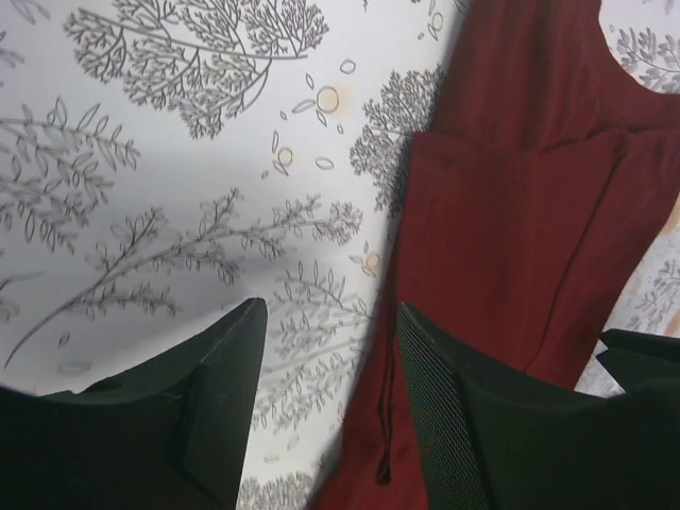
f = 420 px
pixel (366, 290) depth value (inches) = 7.4
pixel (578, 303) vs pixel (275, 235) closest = pixel (275, 235)
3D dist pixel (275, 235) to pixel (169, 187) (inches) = 1.6
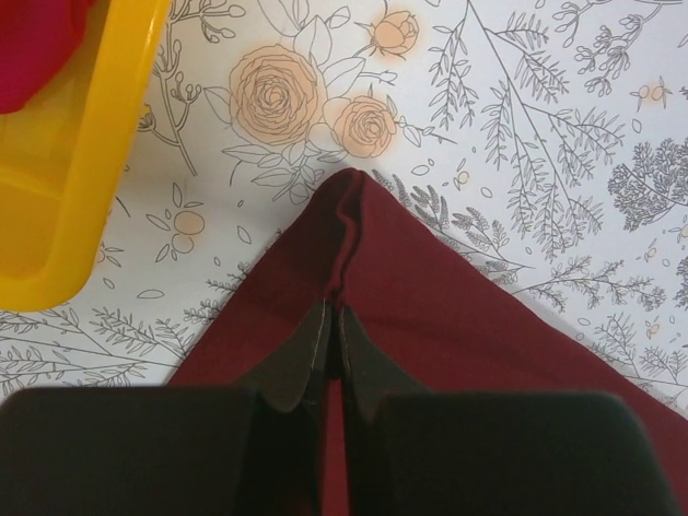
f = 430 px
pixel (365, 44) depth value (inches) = 6.9
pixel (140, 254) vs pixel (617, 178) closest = pixel (140, 254)
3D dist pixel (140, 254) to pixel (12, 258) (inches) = 2.5
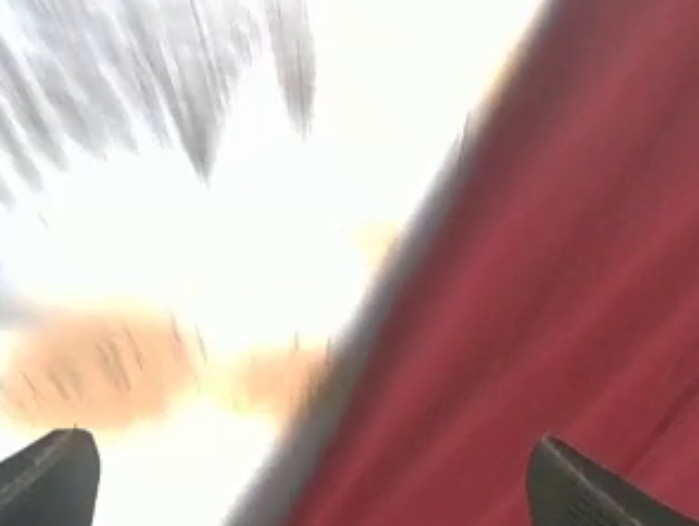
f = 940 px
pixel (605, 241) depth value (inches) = 8.5
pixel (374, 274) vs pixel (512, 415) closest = pixel (374, 274)
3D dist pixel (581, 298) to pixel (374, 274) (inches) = 2.3
